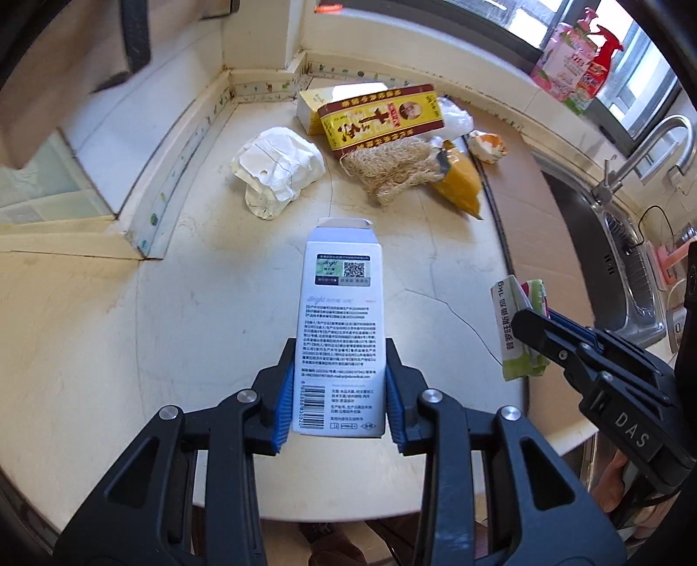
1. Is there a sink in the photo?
Yes, on the right side.
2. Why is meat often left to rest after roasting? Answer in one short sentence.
Resting helps the meat keep more of its juices when it is cut.
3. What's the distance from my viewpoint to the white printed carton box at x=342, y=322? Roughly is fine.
0.10 metres
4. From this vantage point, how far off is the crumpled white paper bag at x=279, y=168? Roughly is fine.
0.18 metres
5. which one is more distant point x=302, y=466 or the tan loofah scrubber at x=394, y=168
The tan loofah scrubber at x=394, y=168
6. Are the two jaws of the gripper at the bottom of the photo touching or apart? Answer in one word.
Apart
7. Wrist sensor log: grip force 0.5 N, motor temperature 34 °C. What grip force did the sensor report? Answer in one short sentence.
The sensor reported a grip force of 0.5 N.
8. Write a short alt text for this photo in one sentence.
A black gripper at a pale counter with a white printed box between its jaws and assorted packages behind it.
